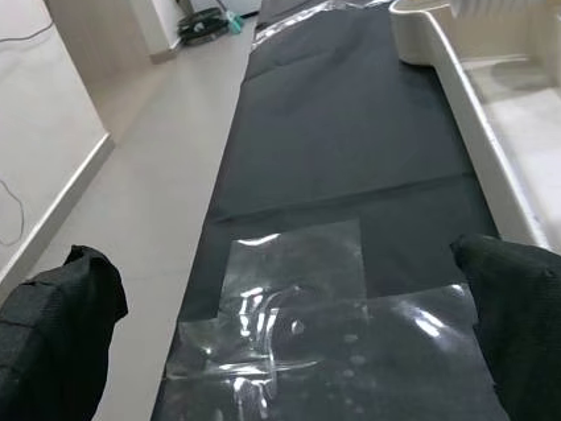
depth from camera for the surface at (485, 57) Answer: The surface at (485, 57) has a depth from the camera of 33.8 cm.
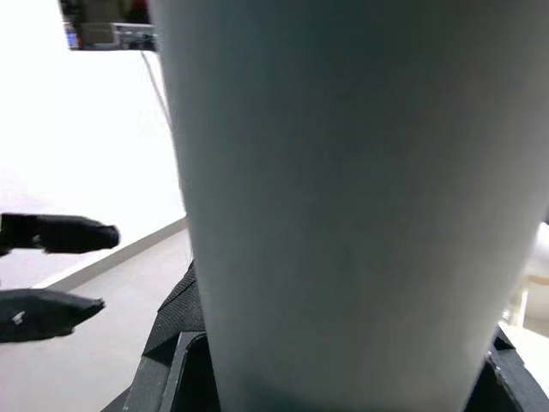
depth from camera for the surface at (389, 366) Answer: The surface at (389, 366) has a depth from the camera of 5.4 cm.
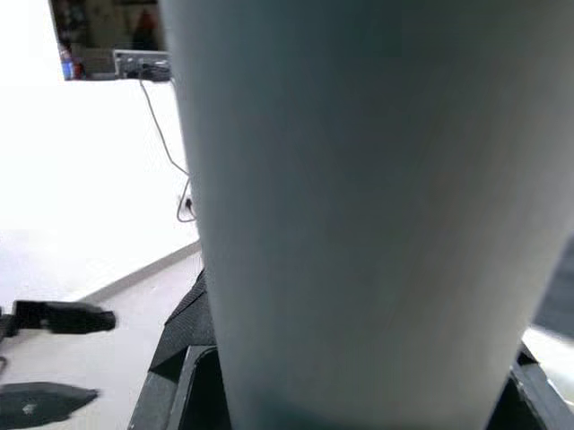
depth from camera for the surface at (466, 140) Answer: The surface at (466, 140) has a depth from the camera of 4.0 cm.
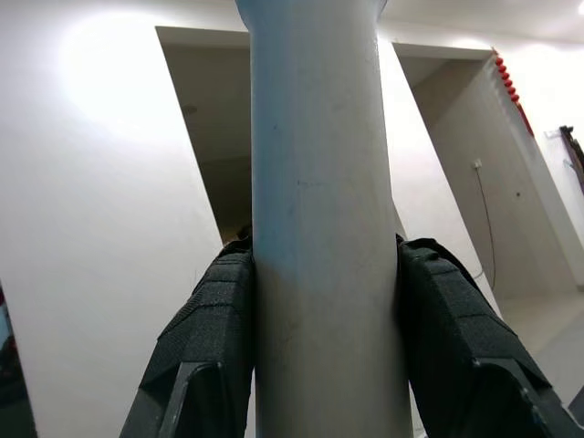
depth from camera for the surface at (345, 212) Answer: The surface at (345, 212) has a depth from the camera of 8.1 cm.
